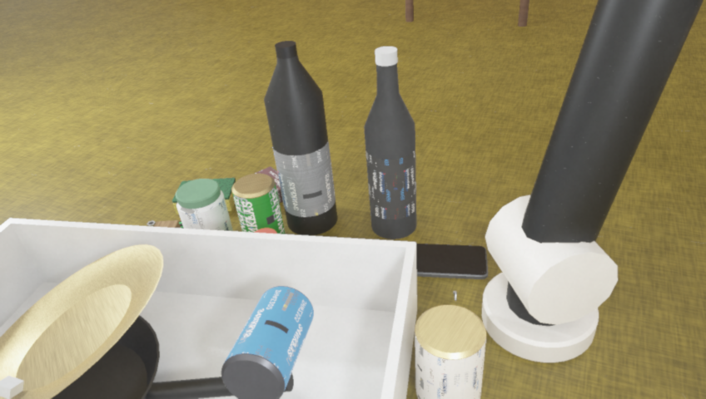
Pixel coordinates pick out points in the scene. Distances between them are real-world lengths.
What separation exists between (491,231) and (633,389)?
0.778ft

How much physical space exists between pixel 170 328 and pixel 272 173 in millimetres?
372

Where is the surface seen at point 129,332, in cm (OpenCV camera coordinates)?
(-29.7, 17.7, 70.1)

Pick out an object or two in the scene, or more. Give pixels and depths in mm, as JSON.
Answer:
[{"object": "phone", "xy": [451, 261], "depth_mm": 791}, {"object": "can", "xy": [449, 353], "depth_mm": 529}, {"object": "plate", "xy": [78, 321], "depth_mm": 651}, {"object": "bottle", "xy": [300, 145], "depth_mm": 785}]

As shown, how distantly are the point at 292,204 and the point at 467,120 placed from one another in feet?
1.69

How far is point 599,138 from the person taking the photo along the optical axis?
506 millimetres

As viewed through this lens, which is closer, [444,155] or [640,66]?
[640,66]

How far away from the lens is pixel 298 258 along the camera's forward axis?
0.70 metres

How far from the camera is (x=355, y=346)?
0.68 m

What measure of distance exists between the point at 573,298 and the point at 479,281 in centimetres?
18.1

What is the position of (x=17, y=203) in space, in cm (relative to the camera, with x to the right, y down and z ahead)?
(-66.6, 0.7, 104.5)

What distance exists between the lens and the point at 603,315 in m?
0.69

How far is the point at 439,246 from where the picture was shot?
821mm

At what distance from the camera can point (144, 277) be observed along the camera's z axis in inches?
25.45

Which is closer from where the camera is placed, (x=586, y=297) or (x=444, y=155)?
(x=586, y=297)

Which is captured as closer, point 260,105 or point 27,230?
point 27,230

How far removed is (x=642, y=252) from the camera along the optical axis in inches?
30.93

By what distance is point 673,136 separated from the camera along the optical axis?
3.454 feet
